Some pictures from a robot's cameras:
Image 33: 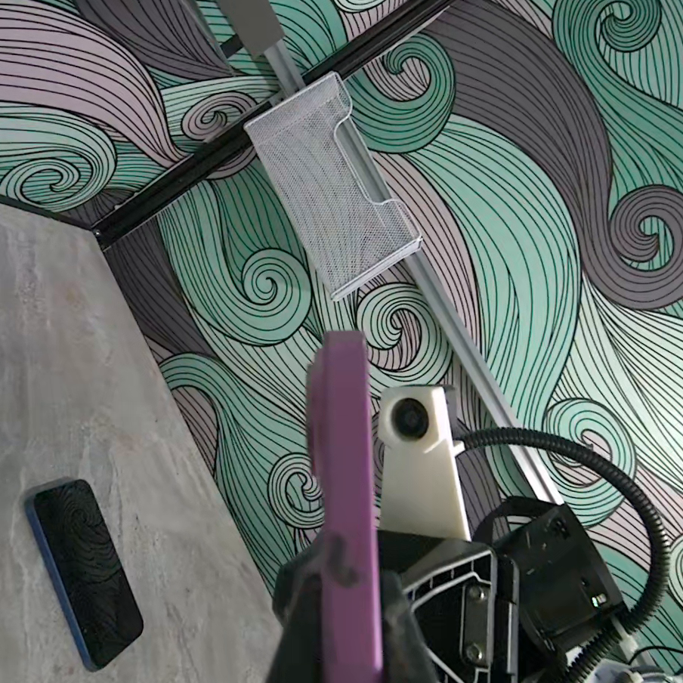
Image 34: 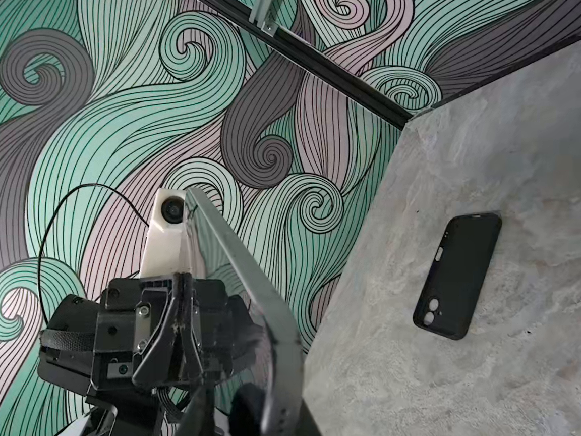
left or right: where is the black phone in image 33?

left

